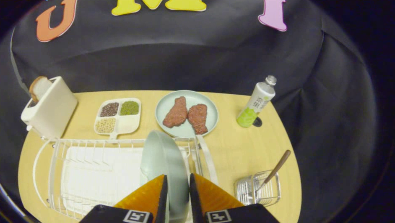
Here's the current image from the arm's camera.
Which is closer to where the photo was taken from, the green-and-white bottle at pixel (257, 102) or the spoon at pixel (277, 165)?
the spoon
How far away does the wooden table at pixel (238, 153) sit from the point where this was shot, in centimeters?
about 41.0 centimeters
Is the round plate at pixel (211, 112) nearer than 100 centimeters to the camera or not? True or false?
true
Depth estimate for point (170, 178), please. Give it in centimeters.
about 11.2 centimeters
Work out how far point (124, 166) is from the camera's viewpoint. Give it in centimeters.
about 29.6 centimeters
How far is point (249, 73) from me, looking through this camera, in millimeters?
about 598 millimeters
